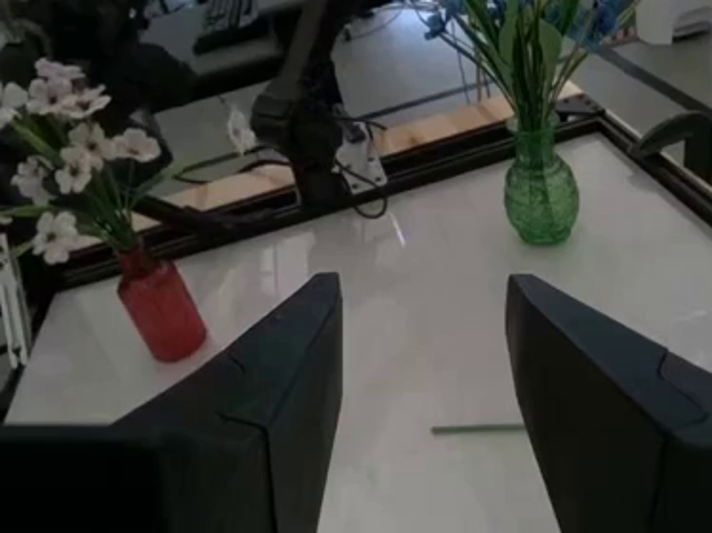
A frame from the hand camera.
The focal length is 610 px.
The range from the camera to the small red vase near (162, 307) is 59.2 centimeters.
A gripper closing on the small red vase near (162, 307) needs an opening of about 5.8 centimeters.
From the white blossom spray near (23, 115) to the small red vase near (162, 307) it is 22.6 centimeters.
